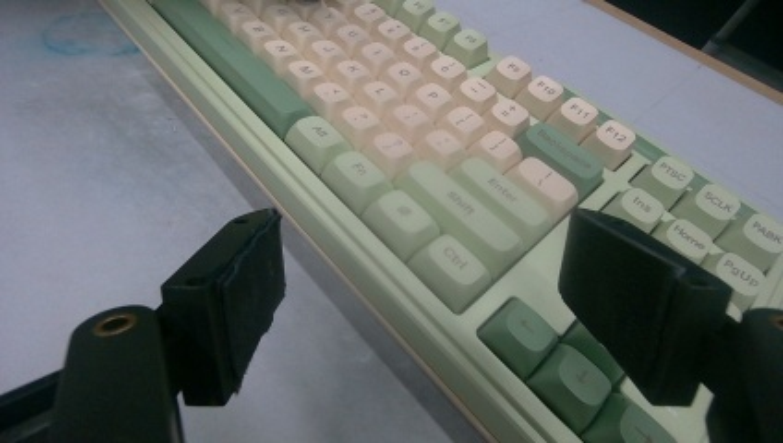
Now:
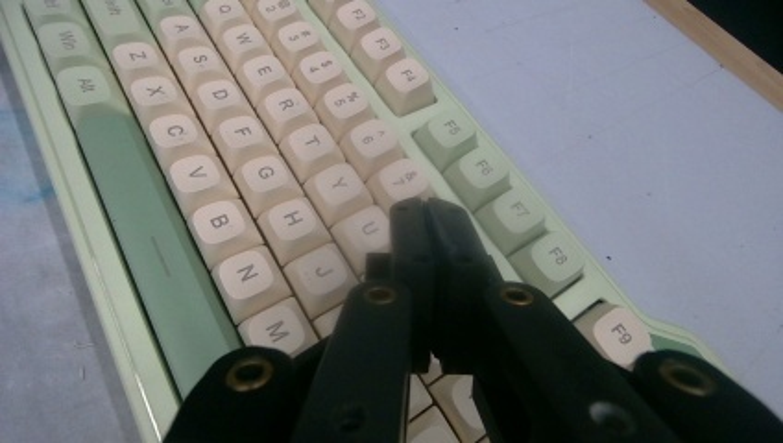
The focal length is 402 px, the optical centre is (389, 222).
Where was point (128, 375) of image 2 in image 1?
[215, 100]
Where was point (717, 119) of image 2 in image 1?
[585, 27]
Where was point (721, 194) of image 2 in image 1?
[592, 62]
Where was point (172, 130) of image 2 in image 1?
out of view
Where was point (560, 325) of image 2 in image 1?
on the gripper
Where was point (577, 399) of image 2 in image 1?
on the gripper
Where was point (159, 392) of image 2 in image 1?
[238, 103]
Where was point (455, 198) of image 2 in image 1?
[404, 27]
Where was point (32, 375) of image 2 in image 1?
[143, 130]
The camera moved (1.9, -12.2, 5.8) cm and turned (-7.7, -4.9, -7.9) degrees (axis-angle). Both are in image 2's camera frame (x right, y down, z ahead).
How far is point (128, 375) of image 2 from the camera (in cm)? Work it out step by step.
Match in image 1: (215, 100)
Lens distortion: small
Corrected for the turn = (215, 100) rotated by (7.7, 4.9, 7.9) degrees = (268, 22)
Disparity in y = 22 - 375 = -353 px
Pixels from centre = 22 - 222 = -200 px
Depth = (focal length * move down - pixels from centre * move ahead) / disparity = (402 * (-12.2) - (-200) * 5.8) / (-353) = (-4904.4 - (-1160)) / (-353) = -3744.4 / (-353) = 10.6 cm
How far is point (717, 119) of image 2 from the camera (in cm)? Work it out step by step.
Match in image 1: (585, 27)
Lens distortion: small
Corrected for the turn = (585, 27) rotated by (7.7, 4.9, 7.9) degrees = (680, -21)
Disparity in y = -21 - 119 = -140 px
Pixels from centre = -21 - 222 = -243 px
Depth = (focal length * move down - pixels from centre * move ahead) / disparity = (402 * (-12.2) - (-243) * 5.8) / (-140) = (-4904.4 - (-1409.4)) / (-140) = -3495 / (-140) = 25.0 cm
